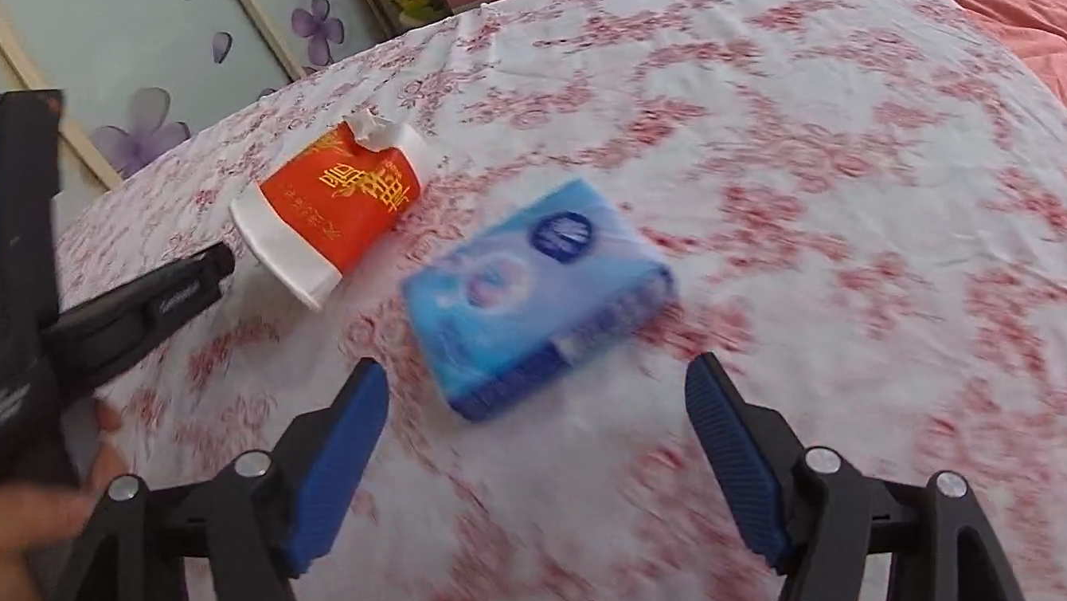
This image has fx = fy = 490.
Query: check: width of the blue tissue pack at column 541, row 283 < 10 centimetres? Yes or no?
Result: yes
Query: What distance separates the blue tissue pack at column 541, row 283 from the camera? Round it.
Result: Close to 0.14 metres.
